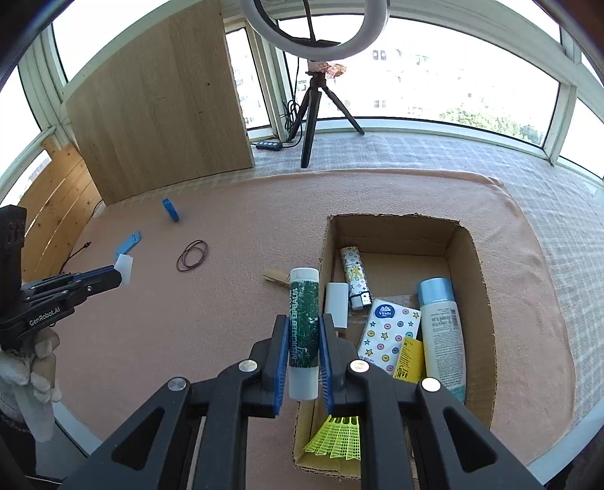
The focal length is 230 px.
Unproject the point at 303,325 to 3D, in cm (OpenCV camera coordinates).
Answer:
(0.0, 3.0, 10.8)

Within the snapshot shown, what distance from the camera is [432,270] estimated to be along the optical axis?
0.263 m

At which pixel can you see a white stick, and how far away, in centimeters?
[336, 304], 22.4 centimeters

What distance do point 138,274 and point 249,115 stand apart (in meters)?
0.470

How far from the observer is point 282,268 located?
0.308m

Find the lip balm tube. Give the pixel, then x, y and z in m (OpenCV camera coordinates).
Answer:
(304, 328), at (0.000, 0.031, 0.107)

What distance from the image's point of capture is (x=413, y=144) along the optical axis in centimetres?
44.5

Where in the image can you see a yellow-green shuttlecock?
[335, 437]

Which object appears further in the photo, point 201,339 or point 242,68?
point 242,68

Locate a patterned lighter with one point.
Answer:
[354,277]

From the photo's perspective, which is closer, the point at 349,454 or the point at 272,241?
the point at 349,454

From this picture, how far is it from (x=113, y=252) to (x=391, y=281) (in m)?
0.560

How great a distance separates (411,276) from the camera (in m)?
0.265

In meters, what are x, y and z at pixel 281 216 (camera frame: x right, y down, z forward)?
(-0.034, -0.072, 0.363)

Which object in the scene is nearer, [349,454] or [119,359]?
[349,454]

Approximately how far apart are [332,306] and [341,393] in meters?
0.159

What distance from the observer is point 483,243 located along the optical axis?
0.276 meters

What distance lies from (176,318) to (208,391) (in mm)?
270

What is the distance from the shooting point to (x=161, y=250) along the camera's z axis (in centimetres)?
37.0

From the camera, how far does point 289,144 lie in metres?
0.502

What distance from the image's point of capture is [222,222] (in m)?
0.379

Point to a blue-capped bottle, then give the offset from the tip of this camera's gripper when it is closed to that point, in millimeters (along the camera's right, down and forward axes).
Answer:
[439,328], offset (135, 30, 67)

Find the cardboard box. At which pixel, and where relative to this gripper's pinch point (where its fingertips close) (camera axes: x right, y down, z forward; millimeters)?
[475, 271], offset (183, -25, 69)
